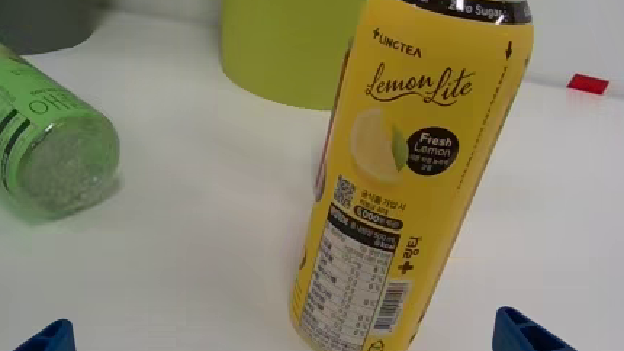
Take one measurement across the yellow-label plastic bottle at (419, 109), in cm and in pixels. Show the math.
True size ≈ 5.9 cm
Edges: (343, 81), (495, 138)
Size in pixels = √((495 − 343)² + (138 − 81)²) = 162 px
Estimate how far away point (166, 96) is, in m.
0.463
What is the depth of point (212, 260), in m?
0.307
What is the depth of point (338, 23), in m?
0.445
